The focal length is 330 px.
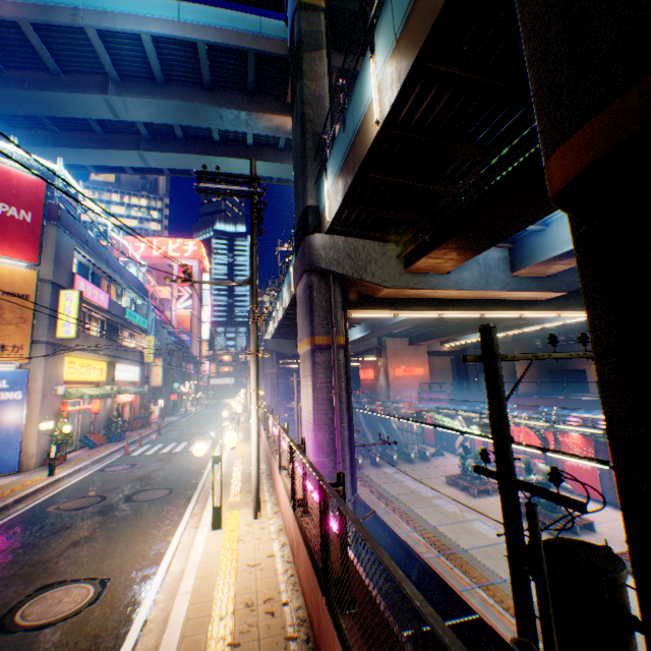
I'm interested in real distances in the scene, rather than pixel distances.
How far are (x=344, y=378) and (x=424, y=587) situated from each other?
12.2 meters

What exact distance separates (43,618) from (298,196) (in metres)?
15.5

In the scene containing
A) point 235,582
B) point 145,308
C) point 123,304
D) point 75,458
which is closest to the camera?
point 235,582

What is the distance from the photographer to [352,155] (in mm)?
9961

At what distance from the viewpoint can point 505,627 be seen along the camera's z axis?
12.2 metres

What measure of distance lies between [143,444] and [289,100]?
2661cm

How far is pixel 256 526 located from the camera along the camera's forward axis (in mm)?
7711

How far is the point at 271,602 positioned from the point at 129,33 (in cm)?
2857

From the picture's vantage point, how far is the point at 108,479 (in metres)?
13.2

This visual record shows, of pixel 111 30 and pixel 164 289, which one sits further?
pixel 164 289

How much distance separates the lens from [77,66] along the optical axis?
2172 centimetres

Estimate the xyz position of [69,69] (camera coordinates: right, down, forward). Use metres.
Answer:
(-17.11, -17.11, 21.77)

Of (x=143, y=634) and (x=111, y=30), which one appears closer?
(x=143, y=634)

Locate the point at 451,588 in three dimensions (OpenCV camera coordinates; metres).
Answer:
(5.67, 11.88, 14.70)

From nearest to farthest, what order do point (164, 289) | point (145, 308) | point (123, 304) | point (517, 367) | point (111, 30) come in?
point (111, 30) < point (123, 304) < point (145, 308) < point (517, 367) < point (164, 289)

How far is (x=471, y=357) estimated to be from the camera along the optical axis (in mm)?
4207

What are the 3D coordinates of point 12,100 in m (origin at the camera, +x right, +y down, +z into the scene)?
(-21.23, -15.29, 22.09)

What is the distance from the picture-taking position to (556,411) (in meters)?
17.8

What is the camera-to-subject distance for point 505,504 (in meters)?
3.81

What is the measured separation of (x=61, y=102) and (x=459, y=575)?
122 feet

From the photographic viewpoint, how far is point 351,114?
9.91m

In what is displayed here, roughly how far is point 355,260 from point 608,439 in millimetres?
11712

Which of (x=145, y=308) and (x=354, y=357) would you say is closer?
(x=145, y=308)
